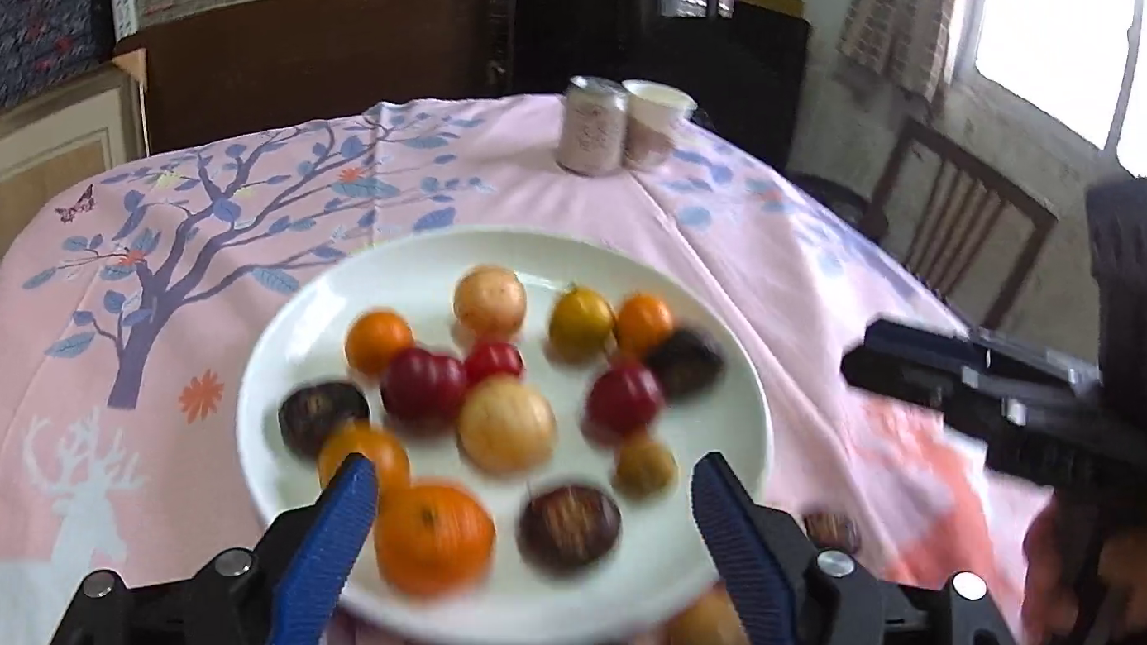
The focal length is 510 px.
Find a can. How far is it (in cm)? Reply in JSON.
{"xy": [593, 102], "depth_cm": 44.5}
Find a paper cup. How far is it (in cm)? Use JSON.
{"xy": [657, 109], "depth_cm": 45.6}
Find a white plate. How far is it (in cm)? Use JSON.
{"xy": [520, 613], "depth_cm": 16.9}
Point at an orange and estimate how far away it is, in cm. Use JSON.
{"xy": [432, 531], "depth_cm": 16.1}
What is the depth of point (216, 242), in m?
0.349
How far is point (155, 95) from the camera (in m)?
0.812
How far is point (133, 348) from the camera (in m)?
0.261
